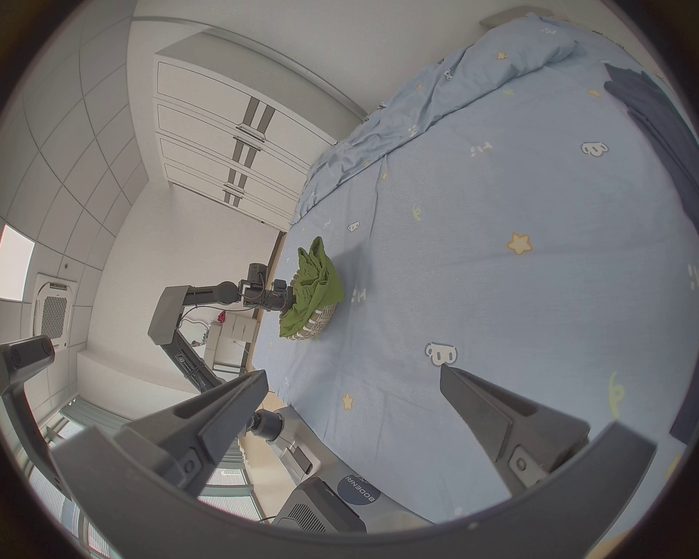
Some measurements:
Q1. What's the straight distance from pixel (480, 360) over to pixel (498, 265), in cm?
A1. 13.8 cm

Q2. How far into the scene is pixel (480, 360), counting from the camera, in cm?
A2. 20.9 cm

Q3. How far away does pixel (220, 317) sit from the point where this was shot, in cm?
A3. 269.7 cm

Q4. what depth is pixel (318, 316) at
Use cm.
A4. 43.6 cm

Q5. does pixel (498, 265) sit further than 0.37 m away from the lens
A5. no

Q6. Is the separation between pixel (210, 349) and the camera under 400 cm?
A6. yes

